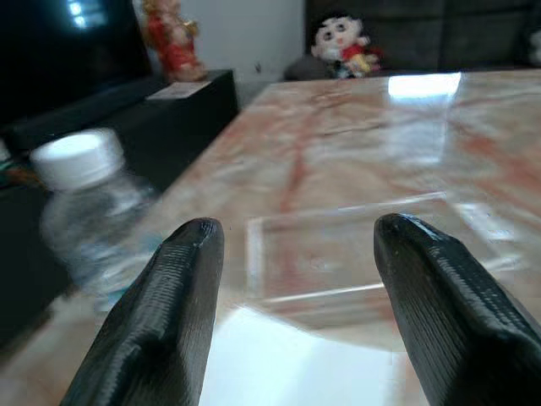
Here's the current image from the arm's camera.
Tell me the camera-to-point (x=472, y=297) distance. 6.1cm
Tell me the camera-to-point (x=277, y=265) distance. 28.5cm
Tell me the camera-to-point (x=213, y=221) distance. 9.9cm
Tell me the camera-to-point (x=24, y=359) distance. 23.6cm
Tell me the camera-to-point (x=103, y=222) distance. 17.2cm
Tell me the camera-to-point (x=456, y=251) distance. 7.3cm
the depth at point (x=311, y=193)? 38.2cm
